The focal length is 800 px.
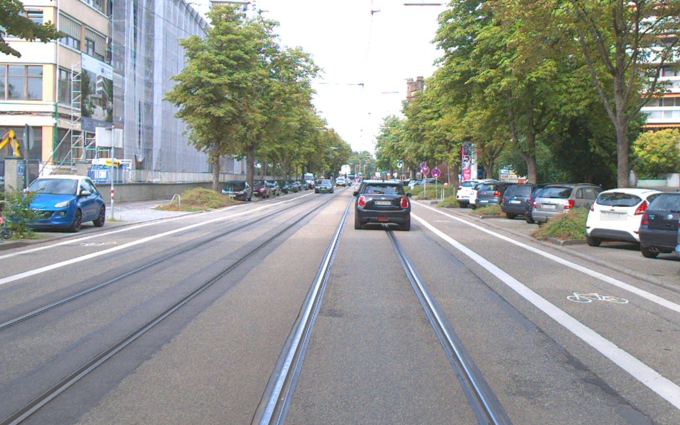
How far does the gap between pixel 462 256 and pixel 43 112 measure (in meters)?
48.6

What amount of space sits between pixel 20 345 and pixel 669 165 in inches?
2331

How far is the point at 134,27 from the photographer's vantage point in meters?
72.1

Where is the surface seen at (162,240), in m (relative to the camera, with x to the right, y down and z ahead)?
(-4.07, 0.62, 18.80)

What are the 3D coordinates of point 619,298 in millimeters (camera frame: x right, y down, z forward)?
(3828, 1120, 10816)

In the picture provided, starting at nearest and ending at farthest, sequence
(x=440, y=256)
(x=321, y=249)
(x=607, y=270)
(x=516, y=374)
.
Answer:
(x=516, y=374) → (x=607, y=270) → (x=440, y=256) → (x=321, y=249)

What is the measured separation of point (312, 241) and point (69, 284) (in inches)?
316

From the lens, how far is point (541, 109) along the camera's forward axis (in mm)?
40854

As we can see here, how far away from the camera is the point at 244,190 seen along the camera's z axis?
2197 inches

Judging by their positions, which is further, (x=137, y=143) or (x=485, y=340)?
(x=137, y=143)

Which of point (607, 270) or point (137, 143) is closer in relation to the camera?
point (607, 270)

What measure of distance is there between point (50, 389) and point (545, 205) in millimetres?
22005

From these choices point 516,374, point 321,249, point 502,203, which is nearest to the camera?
point 516,374

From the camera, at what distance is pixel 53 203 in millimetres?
22030

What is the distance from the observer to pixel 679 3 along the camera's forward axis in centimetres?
2162

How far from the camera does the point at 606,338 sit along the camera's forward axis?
794 cm

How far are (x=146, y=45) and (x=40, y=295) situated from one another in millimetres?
68150

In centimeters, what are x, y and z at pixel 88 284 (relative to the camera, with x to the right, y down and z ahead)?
(-346, 95, 1142)

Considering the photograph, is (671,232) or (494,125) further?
(494,125)

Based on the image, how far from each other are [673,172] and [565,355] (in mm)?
56462

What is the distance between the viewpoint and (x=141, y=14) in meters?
73.2

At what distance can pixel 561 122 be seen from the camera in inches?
1645

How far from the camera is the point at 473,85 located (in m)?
42.0
